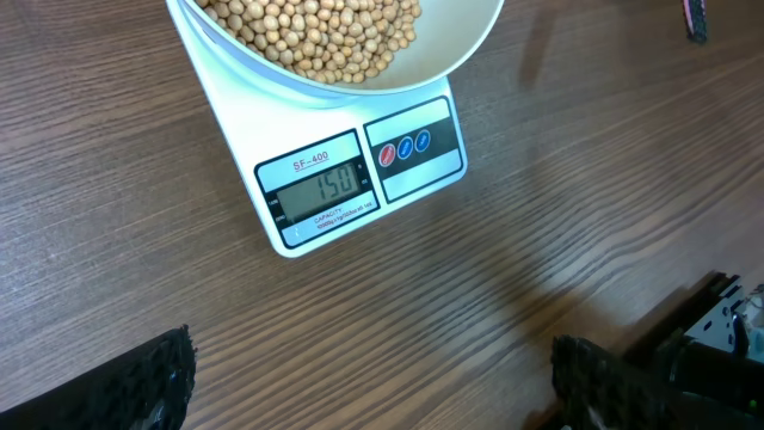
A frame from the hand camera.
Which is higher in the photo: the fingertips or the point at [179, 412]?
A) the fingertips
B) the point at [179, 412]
A
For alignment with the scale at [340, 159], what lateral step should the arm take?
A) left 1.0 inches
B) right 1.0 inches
A
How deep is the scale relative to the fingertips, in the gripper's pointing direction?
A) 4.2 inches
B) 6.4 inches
B
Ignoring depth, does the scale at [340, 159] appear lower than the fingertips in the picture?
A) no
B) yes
A
